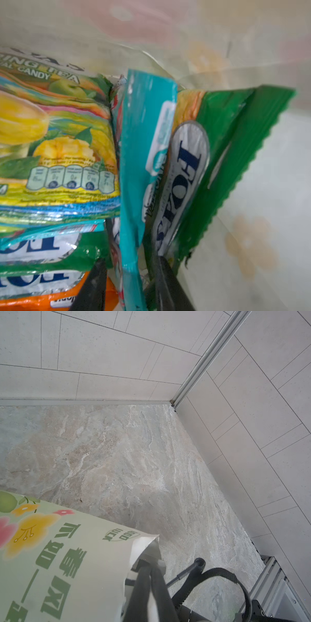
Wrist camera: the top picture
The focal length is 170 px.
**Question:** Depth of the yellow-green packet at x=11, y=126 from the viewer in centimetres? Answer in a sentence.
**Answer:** The yellow-green packet at x=11, y=126 sits about 8.5 centimetres away.

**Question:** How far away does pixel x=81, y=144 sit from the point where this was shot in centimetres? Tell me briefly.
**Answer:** Close to 9.2 centimetres.

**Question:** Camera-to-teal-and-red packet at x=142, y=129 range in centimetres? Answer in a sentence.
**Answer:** The teal-and-red packet at x=142, y=129 sits about 7.5 centimetres away.

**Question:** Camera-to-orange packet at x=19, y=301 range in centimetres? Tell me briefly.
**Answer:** Somewhere near 9.0 centimetres.

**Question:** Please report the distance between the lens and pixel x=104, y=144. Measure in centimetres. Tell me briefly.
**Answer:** Estimated at 9.8 centimetres.

